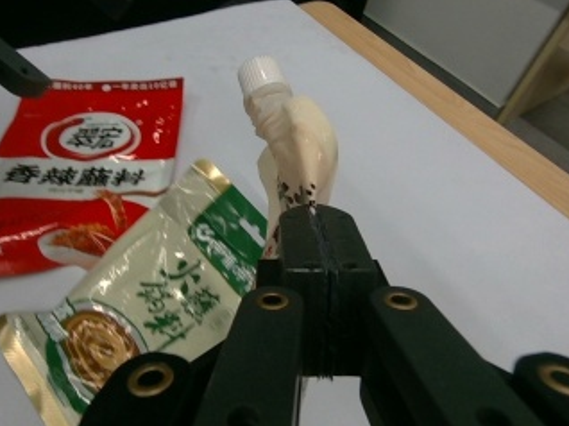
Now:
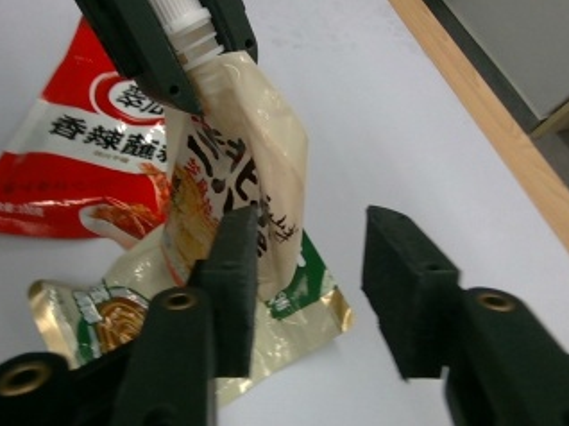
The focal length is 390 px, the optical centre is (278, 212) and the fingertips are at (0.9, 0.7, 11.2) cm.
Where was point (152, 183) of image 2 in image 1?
[108, 204]
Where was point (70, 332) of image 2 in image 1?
[39, 355]
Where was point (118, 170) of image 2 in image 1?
[74, 200]
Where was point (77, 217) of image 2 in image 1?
[37, 247]
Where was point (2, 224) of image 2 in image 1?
out of view
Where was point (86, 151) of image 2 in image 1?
[41, 190]
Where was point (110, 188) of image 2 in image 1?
[66, 217]
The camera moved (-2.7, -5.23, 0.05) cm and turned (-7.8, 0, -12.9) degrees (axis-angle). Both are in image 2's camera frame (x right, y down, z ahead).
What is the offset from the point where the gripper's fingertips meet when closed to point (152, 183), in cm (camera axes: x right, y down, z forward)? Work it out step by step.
Match in image 1: (108, 204)
Lens distortion: small
Corrected for the turn = (108, 204) rotated by (7.8, 0, 12.9) degrees = (117, 112)
Shift in y = 112 − 183 = -71 px
Pixels from centre = 112 − 212 = -100 px
Depth = (focal length × move down − pixels from centre × move ahead) ÷ shift = (390 × (-5.23) − (-100) × 0.05) ÷ (-71) = (-2039.7 − (-5)) ÷ (-71) = -2034.7 ÷ (-71) = 28.7 cm
Right of the camera = (x − centre x) × depth ÷ focal length = (152 − 278) × 28.7 ÷ 390 = -9.3 cm
Down from the camera = (y − centre y) × depth ÷ focal length = (183 − 212) × 28.7 ÷ 390 = -2.1 cm
Offset = (right, down, depth) − fingertips = (-9.3, -2.1, 28.7) − (0.9, 0.7, 11.2) = (-10.2, -2.8, 17.5) cm
Would the fingertips close on that exact spot? no
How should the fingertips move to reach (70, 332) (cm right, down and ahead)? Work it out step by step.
Match in image 1: (39, 355)
Lens distortion: small
Corrected for the turn = (39, 355) rotated by (7.8, 0, 12.9) degrees = (27, 243)
Shift in y = 243 − 332 = -89 px
Pixels from centre = 243 − 212 = 31 px
Depth = (focal length × move down − pixels from centre × move ahead) ÷ shift = (390 × (-5.23) − 31 × 0.05) ÷ (-89) = (-2039.7 − 1.55) ÷ (-89) = -2041.25 ÷ (-89) = 22.9 cm
Right of the camera = (x − centre x) × depth ÷ focal length = (70 − 278) × 22.9 ÷ 390 = -12.2 cm
Down from the camera = (y − centre y) × depth ÷ focal length = (332 − 212) × 22.9 ÷ 390 = 7.0 cm
Offset = (right, down, depth) − fingertips = (-12.2, 7.0, 22.9) − (0.9, 0.7, 11.2) = (-13.1, 6.3, 11.7) cm
Would the fingertips close on that exact spot? no
